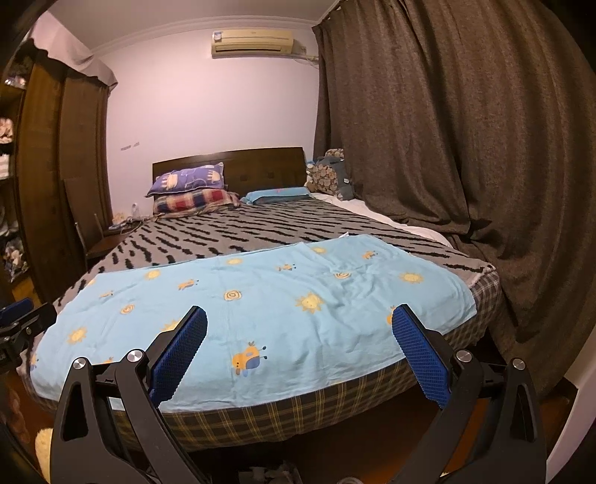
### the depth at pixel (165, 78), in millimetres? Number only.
1531

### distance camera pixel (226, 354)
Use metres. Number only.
0.33

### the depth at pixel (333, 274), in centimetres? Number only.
60

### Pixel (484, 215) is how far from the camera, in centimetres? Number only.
77

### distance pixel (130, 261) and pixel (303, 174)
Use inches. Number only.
70

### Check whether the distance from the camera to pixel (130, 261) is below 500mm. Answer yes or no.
No.

